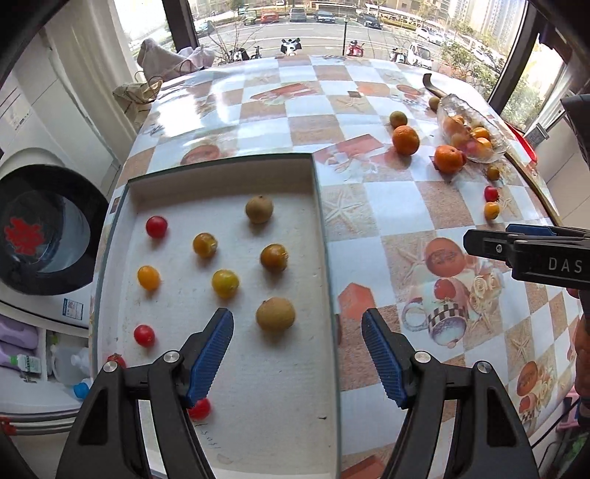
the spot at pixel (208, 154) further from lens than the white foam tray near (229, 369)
yes

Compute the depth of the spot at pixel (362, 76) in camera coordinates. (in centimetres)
32.7cm

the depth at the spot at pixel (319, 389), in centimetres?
15.1cm

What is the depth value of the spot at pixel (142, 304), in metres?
0.175m

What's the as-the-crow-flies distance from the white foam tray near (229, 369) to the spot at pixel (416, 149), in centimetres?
29.8cm

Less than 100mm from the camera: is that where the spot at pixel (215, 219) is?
no

